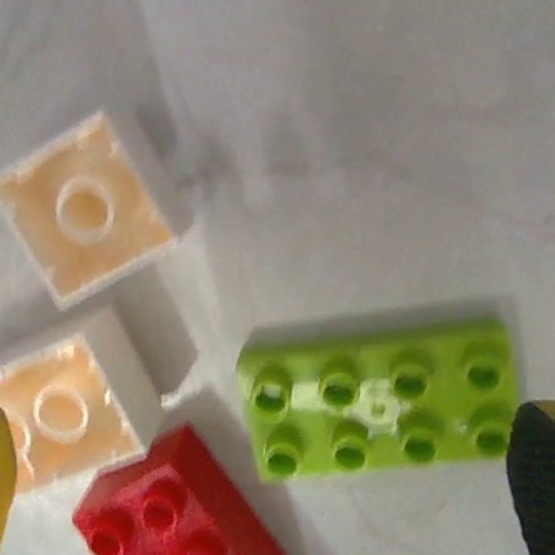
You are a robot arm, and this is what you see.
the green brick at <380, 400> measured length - 64mm
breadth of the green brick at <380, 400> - 32mm
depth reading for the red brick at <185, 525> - 156mm
